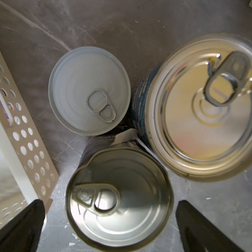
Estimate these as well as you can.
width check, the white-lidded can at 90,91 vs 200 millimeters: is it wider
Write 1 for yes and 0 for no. 0
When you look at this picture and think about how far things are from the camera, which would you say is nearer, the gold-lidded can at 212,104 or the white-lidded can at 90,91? the gold-lidded can
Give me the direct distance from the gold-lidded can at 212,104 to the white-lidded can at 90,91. 0.095 meters
